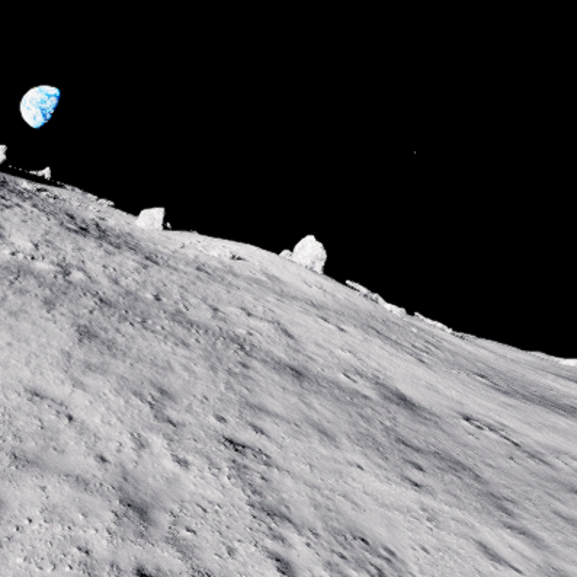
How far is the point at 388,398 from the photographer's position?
16.2 m

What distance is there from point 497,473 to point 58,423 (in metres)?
11.2

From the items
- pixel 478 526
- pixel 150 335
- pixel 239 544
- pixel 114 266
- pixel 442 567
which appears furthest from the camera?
pixel 114 266

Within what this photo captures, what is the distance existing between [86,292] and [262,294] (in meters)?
13.5

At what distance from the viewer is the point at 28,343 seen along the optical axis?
36.3 feet

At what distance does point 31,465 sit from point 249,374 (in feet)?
25.3

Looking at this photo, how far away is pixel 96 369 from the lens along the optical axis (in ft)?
36.0

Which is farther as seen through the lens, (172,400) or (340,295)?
(340,295)

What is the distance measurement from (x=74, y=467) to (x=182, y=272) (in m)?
20.5

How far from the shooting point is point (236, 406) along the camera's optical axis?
1162 centimetres

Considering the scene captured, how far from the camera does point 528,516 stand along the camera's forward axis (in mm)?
10822

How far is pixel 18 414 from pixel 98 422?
1.38 metres

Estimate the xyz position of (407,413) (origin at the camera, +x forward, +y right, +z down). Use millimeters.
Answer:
(15335, 3886, 4133)

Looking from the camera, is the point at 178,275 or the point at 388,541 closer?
the point at 388,541

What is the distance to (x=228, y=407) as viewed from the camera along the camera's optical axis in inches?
449

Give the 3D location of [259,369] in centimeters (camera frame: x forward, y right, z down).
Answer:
(1483, -95, 264)

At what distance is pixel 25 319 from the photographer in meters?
12.5

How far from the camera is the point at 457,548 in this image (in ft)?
28.3

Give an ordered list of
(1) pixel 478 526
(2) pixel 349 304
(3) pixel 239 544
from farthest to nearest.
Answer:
(2) pixel 349 304 > (1) pixel 478 526 > (3) pixel 239 544

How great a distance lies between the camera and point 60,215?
33.3 meters

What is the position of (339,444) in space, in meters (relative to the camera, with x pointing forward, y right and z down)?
(11.41, 1.23, 3.84)

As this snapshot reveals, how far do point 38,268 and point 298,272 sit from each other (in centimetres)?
2409

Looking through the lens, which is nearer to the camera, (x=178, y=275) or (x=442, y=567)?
(x=442, y=567)
